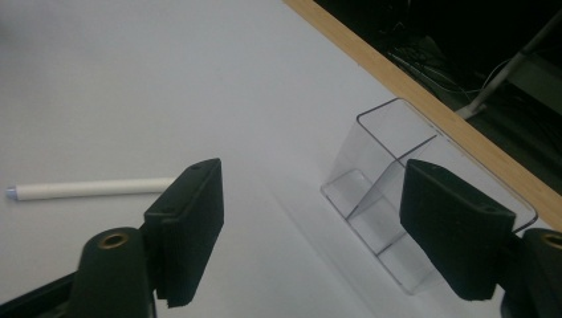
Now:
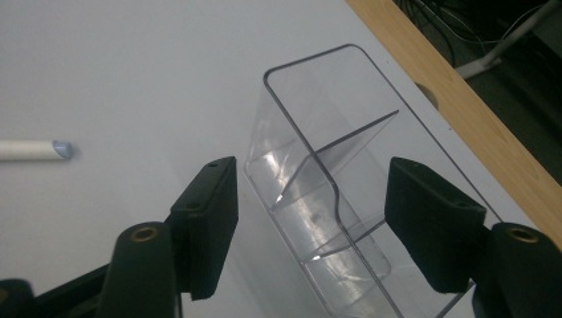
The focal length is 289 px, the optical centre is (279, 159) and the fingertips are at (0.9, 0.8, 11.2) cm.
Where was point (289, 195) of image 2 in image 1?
[361, 206]
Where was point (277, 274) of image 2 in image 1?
[361, 265]
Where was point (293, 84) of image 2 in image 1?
[375, 121]
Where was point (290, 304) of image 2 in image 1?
[375, 286]
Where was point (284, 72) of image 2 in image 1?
[368, 115]
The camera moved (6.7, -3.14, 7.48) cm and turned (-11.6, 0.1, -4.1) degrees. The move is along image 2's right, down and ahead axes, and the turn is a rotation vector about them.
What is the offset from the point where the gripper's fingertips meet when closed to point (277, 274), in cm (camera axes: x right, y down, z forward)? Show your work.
In image 1: (361, 265)
Lens distortion: small
With the camera's turn undone = (361, 265) rotated by (11.6, -0.1, 4.1) degrees = (351, 208)
Shift in x = 351 − 277 = 74 px
Pixels from centre = 351 − 279 = 72 px
Depth = (focal length × move right − pixels from centre × move ahead) / shift = (289 × 6.7 − 72 × 7.48) / 74 = (1936.3 − 538.56) / 74 = 1397.74 / 74 = 18.9 cm
Right of the camera = (x − centre x) × depth / focal length = (277 − 279) × 18.9 / 289 = -0.1 cm
Down from the camera = (y − centre y) × depth / focal length = (274 − 159) × 18.9 / 289 = 7.5 cm
Offset = (right, down, depth) − fingertips = (-0.1, 7.5, 18.9) − (0.9, 0.8, 11.2) = (-1.0, 6.7, 7.7) cm
Between the fingers? no
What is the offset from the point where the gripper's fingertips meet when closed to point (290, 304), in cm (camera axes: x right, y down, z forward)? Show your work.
In image 1: (375, 286)
Lens distortion: small
With the camera's turn undone = (375, 286) rotated by (11.6, -0.1, 4.1) degrees = (361, 227)
Shift in y = 227 − 304 = -77 px
Pixels from centre = 227 − 159 = 68 px
Depth = (focal length × move down − pixels from centre × move ahead) / shift = (289 × (-3.14) − 68 × 7.48) / (-77) = (-907.46 − 508.64) / (-77) = -1416.1 / (-77) = 18.4 cm
Right of the camera = (x − centre x) × depth / focal length = (290 − 279) × 18.4 / 289 = 0.7 cm
Down from the camera = (y − centre y) × depth / focal length = (304 − 159) × 18.4 / 289 = 9.2 cm
Offset = (right, down, depth) − fingertips = (0.7, 9.2, 18.4) − (0.9, 0.8, 11.2) = (-0.2, 8.4, 7.2) cm
Between the fingers? no
